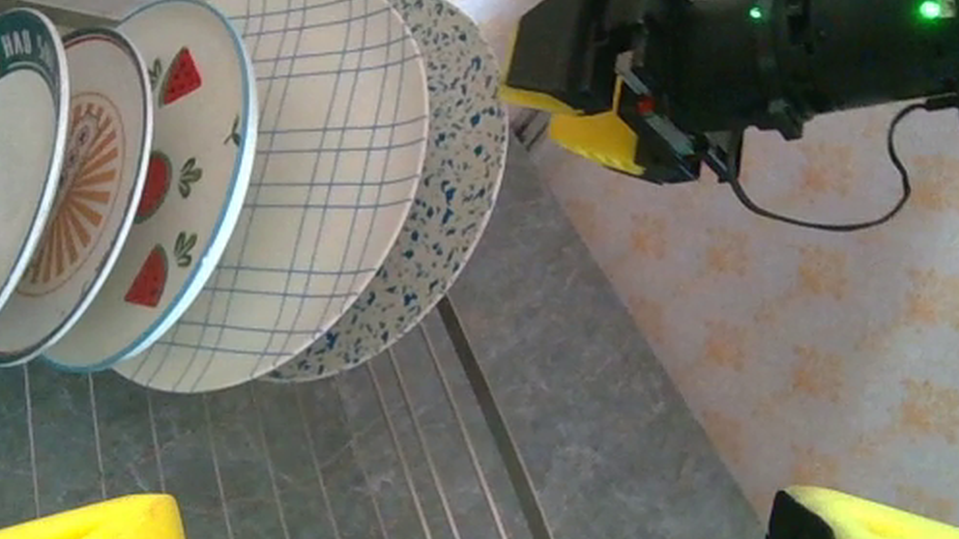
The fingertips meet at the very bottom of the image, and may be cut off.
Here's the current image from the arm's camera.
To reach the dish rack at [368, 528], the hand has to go left.
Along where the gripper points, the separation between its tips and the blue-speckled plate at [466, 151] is 32.3 cm.
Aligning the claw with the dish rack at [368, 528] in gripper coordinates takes 6.5 cm left and 29.2 cm down.
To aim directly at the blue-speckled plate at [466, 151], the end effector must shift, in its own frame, down.
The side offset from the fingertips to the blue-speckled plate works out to 0.5 cm left.
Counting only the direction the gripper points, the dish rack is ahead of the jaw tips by 28.1 cm.
